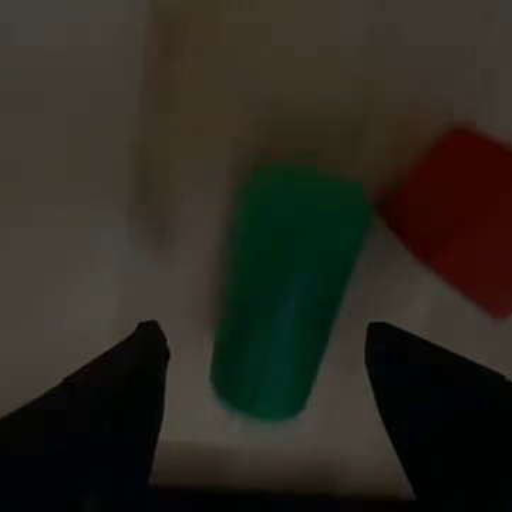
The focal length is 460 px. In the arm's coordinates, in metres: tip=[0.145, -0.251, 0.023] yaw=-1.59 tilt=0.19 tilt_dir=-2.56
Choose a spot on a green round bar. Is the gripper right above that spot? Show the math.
Green round bar: at (286, 290)
Going straight down, the gripper lands at: (272, 340)
Gap right in the image ≈ 0.003 m
Gap up in the image ≈ 0.014 m
Image right, in the arm's axes = (cos(yaw), sin(yaw)) = (cos(-1.59), sin(-1.59)) = (-0.019, -1.000)
Image up, in the arm's axes = (-sin(yaw), cos(yaw)) = (1.000, -0.019)
Move = gap right * image right + gap up * image up = 0.003 * (-0.019, -1.000) + 0.014 * (1.000, -0.019) = (0.014, -0.003) m
Target = tip + move = (0.145, -0.251) + (0.014, -0.003) = (0.159, -0.254) m
Length of the move = sqrt(0.014^2 + (-0.003)^2) = 0.014 m
Lined up (within 0.02 m)? 0.014 < 0.02, so yes
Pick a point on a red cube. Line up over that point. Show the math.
Red cube: at (489, 218)
Going straight down, the gripper lands at: (272, 340)
Gap right in the image ≈ 0.048 m
Gap up in the image ≈ 0.028 m
Image right, in the arm's axes = (cos(yaw), sin(yaw)) = (cos(-1.59), sin(-1.59)) = (-0.019, -1.000)
Image up, in the arm's axes = (-sin(yaw), cos(yaw)) = (1.000, -0.019)
Move = gap right * image right + gap up * image up = 0.048 * (-0.019, -1.000) + 0.028 * (1.000, -0.019) = (0.027, -0.049) m
Target = tip + move = (0.145, -0.251) + (0.027, -0.049) = (0.172, -0.300) m
Length of the move = sqrt(0.027^2 + (-0.049)^2) = 0.056 m
Lined up before the move (within 0.02 m)? 0.056 >= 0.02, so no
